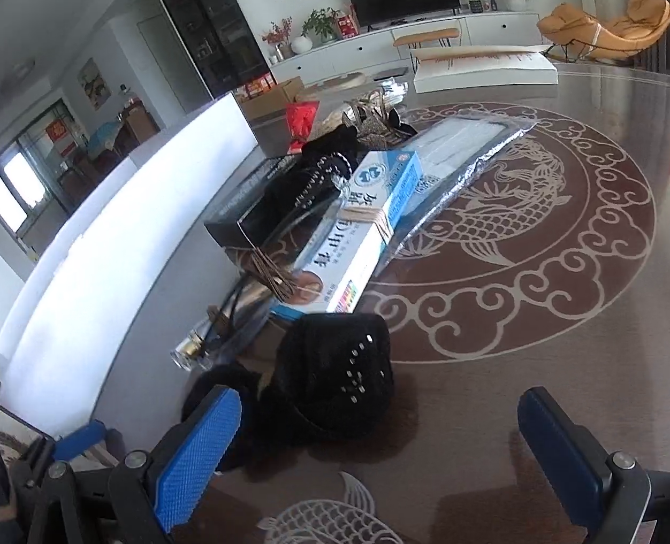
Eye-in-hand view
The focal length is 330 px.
Q1. Point to a long white box.
A1. (121, 253)

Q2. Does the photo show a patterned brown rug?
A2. no

Q3. Point to a black box.
A3. (249, 210)

